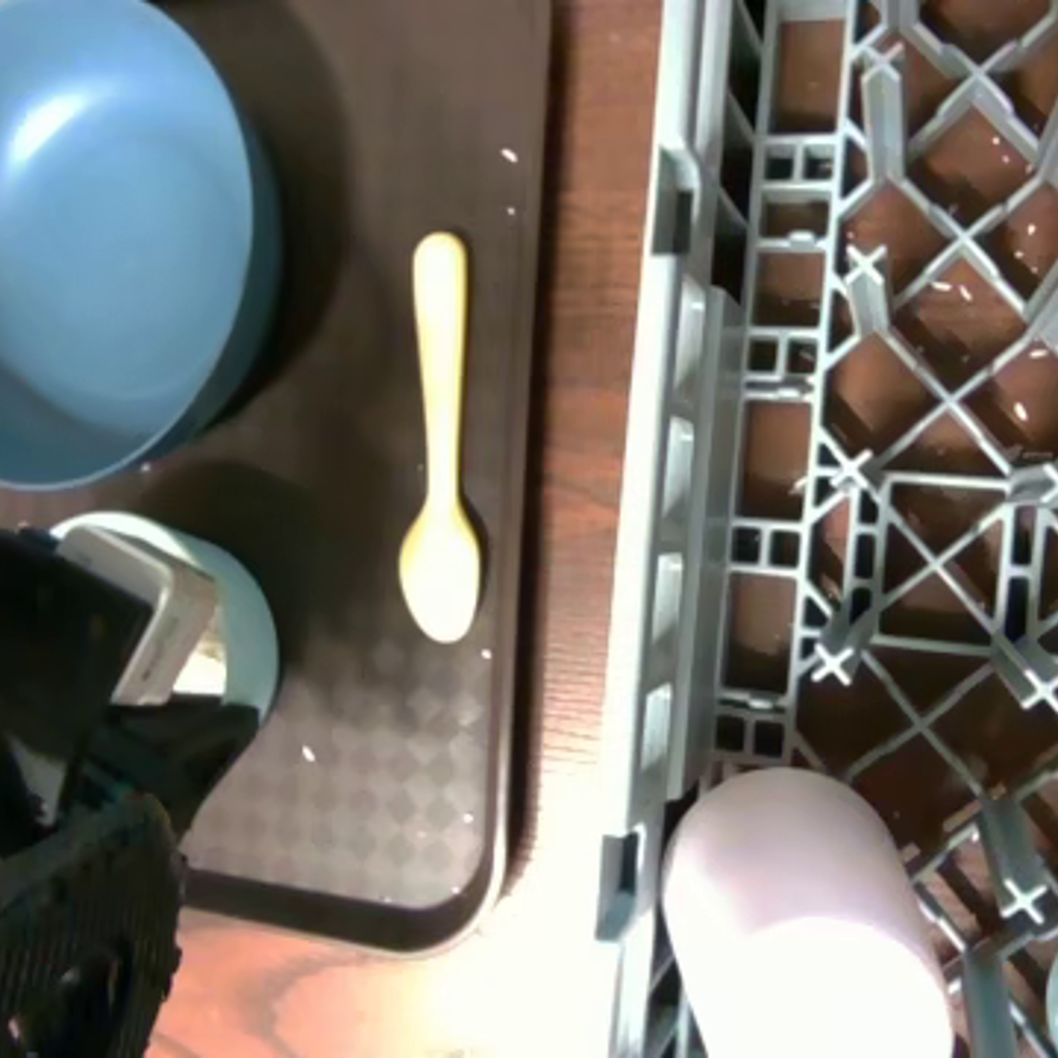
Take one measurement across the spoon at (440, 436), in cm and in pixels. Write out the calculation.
Real size ≈ 15.9 cm
Opposite edges: (440, 233), (440, 639)
Size in the image = 639 − 233 = 406 px
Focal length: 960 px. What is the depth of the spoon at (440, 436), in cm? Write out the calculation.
Depth = focal length × real size ÷ size in the image = 960 × 15.9 ÷ 406 = 37.6 cm
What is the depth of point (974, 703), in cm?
32.3
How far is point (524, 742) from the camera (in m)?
0.374
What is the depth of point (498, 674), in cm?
37.3
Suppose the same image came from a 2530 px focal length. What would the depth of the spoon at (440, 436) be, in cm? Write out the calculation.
Depth = focal length × real size ÷ size in the image = 2530 × 15.9 ÷ 406 = 99.1 cm
